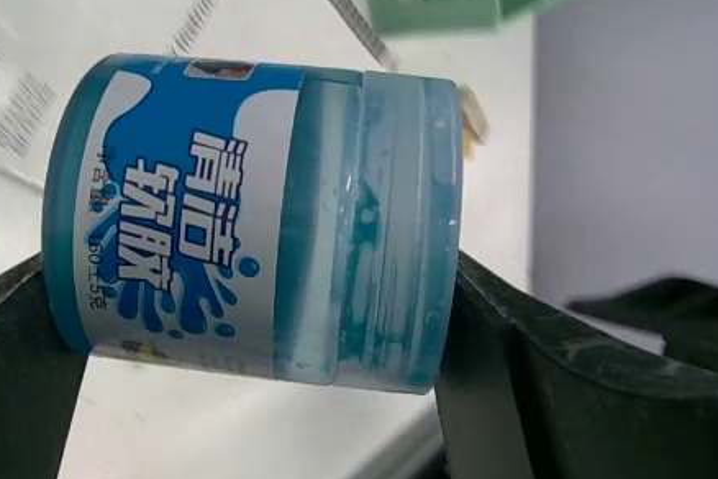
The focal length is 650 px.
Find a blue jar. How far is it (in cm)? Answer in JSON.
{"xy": [251, 217], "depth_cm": 9.7}
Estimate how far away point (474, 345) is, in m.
0.104
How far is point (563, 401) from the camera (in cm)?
7.2
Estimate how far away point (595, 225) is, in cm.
73.2
